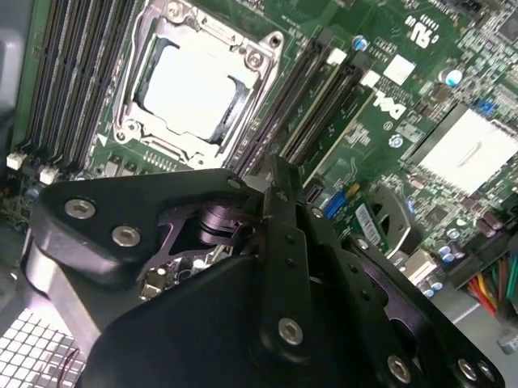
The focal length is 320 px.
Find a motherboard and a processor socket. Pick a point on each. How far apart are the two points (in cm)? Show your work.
Motherboard: pixel (387, 97), depth: about 18.3 cm
Processor socket: pixel (202, 78), depth: about 17.4 cm
Offset in the image plane: about 10.4 cm
Depth offset = 18.3 - 17.4 = 0.9 cm
Straight-line distance = sqrt(offset in the image plane^2 + depth offset^2) = sqrt(10.4^2 + 0.9^2) = 10.4 cm
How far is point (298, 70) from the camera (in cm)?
17.5
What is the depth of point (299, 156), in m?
0.199
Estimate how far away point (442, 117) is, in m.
0.187
